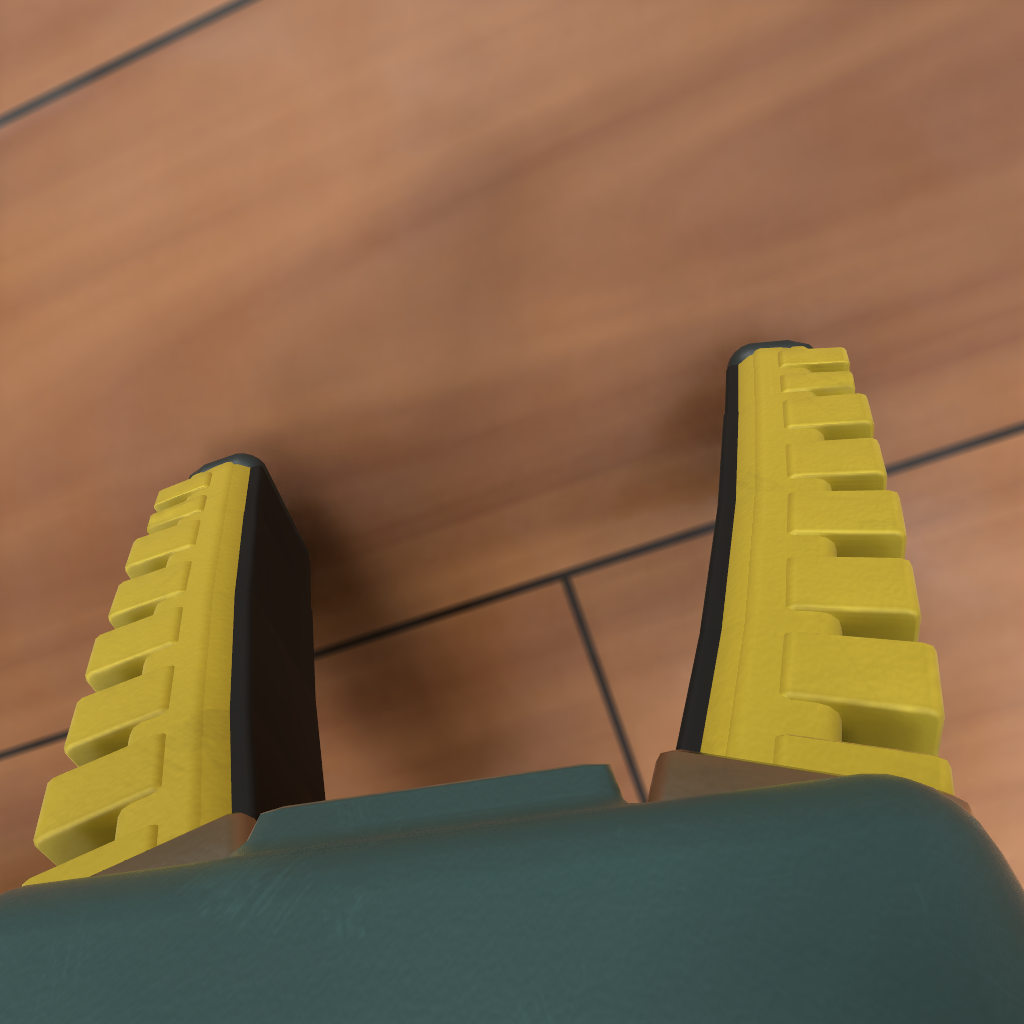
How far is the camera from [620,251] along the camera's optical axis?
0.140 metres

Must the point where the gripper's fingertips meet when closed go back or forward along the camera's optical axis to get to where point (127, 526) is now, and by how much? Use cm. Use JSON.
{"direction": "forward", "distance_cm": 2.2}

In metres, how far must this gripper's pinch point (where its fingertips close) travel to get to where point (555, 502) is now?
0.016

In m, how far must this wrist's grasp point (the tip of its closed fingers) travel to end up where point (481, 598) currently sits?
0.031

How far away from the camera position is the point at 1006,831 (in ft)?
0.490

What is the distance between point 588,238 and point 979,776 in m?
0.137

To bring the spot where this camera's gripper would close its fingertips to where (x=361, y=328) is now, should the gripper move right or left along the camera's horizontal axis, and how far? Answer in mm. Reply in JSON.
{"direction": "left", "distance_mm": 29}

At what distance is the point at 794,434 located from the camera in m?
0.100

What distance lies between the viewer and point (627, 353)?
0.143 m

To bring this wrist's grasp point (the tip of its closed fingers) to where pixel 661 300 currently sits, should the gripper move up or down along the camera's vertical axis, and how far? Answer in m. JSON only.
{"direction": "up", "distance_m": 0.034}

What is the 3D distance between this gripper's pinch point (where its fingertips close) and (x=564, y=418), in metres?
0.019

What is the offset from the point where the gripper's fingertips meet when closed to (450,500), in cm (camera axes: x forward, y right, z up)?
(1.2, -1.1, -0.6)

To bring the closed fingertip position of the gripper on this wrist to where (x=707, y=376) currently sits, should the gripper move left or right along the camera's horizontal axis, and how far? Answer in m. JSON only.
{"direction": "right", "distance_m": 0.041}

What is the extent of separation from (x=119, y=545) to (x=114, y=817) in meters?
0.104

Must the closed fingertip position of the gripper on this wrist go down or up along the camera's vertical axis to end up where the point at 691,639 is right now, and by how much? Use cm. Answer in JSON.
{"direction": "down", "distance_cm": 3.5}

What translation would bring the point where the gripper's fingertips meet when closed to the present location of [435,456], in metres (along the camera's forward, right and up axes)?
(0.011, -0.014, 0.004)

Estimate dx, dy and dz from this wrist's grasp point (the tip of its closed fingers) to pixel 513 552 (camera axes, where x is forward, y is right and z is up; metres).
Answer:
(0.012, 0.003, -0.017)

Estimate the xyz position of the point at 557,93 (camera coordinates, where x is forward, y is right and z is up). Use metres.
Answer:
(0.137, 0.009, 0.081)

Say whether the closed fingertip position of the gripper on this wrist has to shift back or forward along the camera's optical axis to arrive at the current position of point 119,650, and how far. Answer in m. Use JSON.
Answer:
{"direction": "back", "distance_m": 0.046}

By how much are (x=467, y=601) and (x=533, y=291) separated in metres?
0.067
